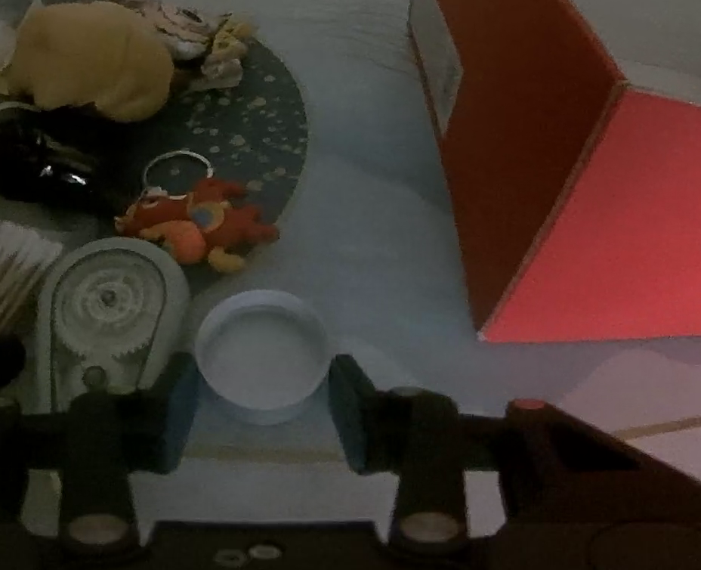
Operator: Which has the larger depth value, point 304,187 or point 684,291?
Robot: Point 304,187
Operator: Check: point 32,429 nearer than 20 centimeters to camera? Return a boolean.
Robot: True
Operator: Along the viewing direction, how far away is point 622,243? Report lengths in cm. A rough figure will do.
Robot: 15 centimeters
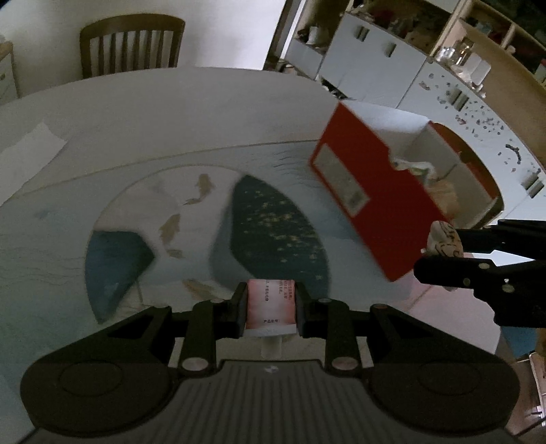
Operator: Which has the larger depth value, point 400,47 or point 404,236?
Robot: Point 400,47
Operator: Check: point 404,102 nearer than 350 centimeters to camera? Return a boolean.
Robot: True
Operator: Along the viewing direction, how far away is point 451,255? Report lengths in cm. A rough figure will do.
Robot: 14 centimeters
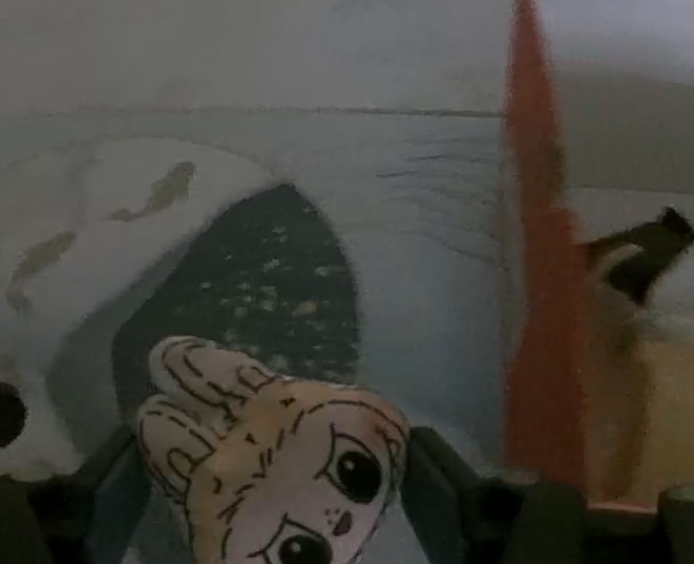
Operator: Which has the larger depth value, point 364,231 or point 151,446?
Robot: Point 364,231
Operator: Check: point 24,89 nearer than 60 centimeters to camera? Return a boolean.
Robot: True
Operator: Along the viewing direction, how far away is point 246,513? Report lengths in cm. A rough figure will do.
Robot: 12 centimeters
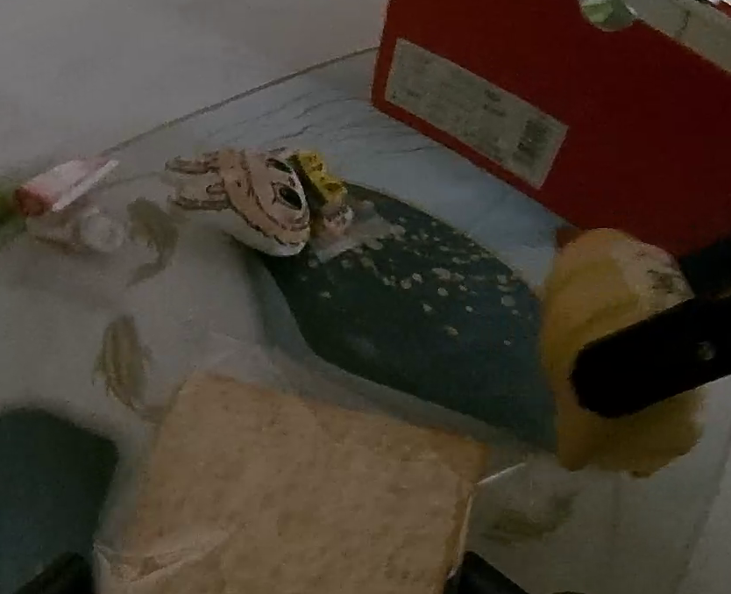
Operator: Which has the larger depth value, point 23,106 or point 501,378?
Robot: Point 23,106
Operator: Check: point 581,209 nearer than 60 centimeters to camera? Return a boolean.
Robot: True
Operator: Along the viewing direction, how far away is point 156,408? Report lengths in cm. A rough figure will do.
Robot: 19 centimeters
